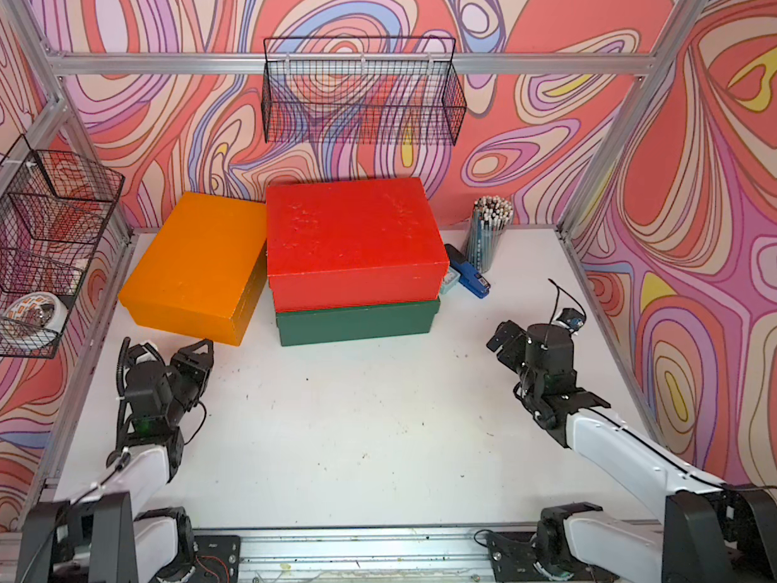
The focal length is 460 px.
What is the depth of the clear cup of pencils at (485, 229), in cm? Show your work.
Edges: (471, 263), (499, 195)
True size ≈ 16.9 cm
Size in the image = √((499 - 471)² + (263 - 195)²) = 74 px
Depth = focal length · true size / size in the image = 460 · 16.9 / 74 = 105.1 cm
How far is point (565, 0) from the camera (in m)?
0.836
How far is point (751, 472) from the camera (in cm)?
72.5
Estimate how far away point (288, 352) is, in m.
1.004
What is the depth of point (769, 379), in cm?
69.7
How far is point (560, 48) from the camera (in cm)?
92.2
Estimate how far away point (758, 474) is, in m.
0.717
